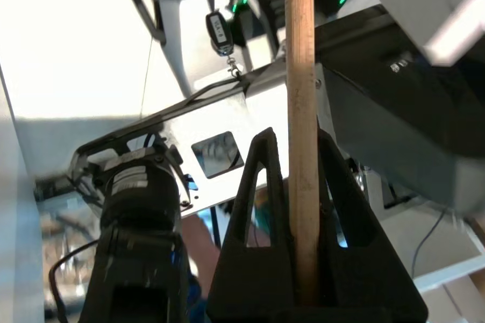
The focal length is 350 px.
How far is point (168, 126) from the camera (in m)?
0.402
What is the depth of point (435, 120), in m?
0.271
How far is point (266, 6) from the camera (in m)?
0.734
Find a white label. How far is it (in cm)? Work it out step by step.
Location: (218, 27)
Opposite edges: (214, 15), (222, 42)
Size in pixels = √((222 − 214)² + (42 − 15)²) = 28 px
Physical size ≈ 3.8 cm
Depth = focal length × physical size / size in pixels = 350 × 3.8 / 28 = 47.5 cm
